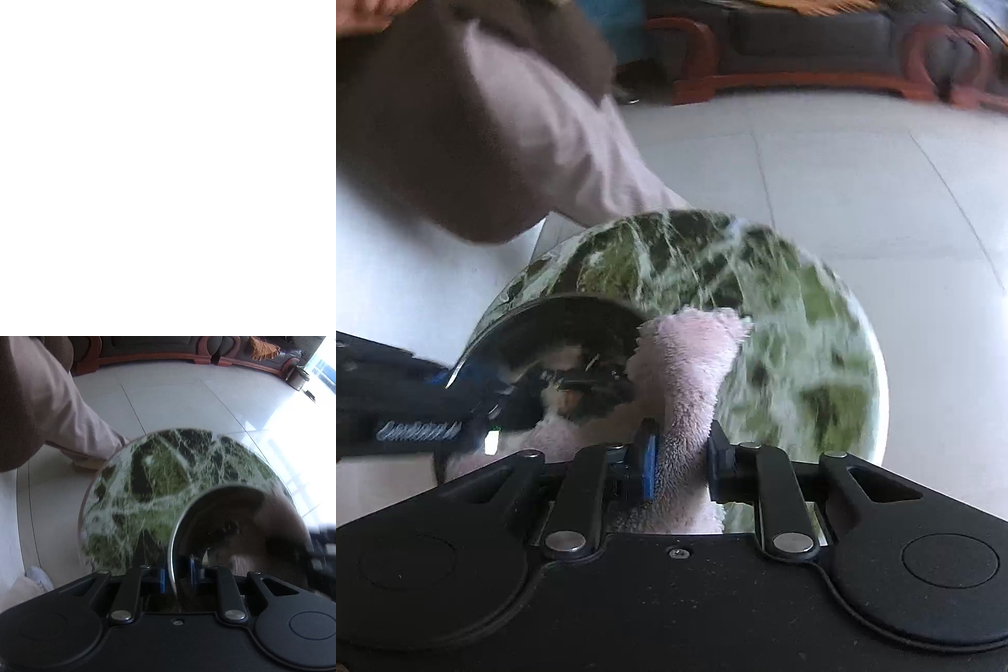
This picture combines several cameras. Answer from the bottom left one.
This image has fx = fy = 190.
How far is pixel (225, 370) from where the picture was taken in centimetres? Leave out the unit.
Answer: 134.9
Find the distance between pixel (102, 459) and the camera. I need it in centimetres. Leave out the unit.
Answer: 63.9
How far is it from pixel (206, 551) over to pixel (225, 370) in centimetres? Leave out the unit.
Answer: 177.3
